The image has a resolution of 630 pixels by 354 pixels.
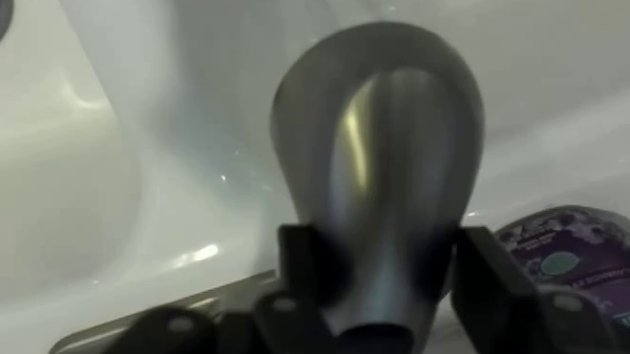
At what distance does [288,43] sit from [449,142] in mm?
406

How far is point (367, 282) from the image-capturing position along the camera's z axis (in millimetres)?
164

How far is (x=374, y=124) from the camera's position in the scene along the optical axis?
158 millimetres

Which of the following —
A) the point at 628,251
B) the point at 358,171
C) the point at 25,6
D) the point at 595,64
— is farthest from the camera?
the point at 25,6

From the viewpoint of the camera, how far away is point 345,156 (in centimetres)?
16.0

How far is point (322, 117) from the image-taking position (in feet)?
0.535

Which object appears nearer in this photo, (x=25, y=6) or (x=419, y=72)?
(x=419, y=72)

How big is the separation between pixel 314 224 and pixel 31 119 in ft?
1.519

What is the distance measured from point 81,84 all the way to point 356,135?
1.460 ft

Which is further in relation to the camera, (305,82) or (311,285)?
(305,82)

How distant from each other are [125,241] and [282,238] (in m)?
0.290

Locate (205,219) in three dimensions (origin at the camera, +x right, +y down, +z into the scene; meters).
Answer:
(-0.065, 0.026, 0.411)

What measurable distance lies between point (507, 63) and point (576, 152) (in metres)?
0.098

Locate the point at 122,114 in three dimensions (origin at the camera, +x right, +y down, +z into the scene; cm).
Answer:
(-10.7, -3.5, 38.2)

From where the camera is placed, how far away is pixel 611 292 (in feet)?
1.169

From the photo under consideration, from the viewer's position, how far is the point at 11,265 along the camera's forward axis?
454mm

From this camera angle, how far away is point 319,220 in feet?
0.544

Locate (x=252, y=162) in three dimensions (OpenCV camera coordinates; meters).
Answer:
(-0.037, -0.008, 0.411)

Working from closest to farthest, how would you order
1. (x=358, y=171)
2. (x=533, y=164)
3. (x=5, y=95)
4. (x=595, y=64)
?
(x=358, y=171) < (x=533, y=164) < (x=595, y=64) < (x=5, y=95)

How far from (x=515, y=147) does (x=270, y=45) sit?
0.221m

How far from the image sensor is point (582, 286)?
365 mm

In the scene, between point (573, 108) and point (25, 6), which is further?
point (25, 6)

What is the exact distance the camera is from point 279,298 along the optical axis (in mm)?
126
